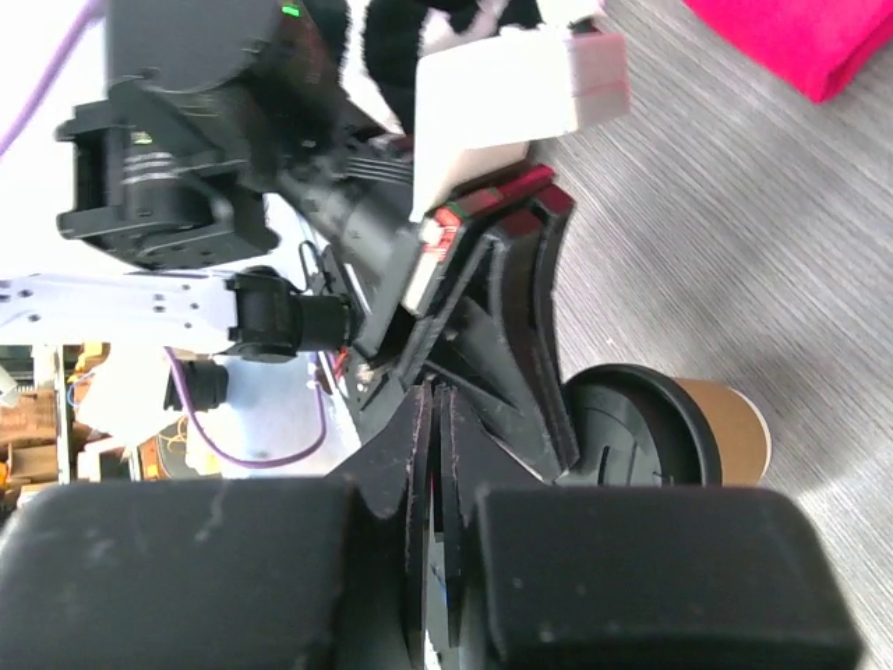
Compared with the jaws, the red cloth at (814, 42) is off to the right.
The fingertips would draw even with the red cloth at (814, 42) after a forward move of 7in.
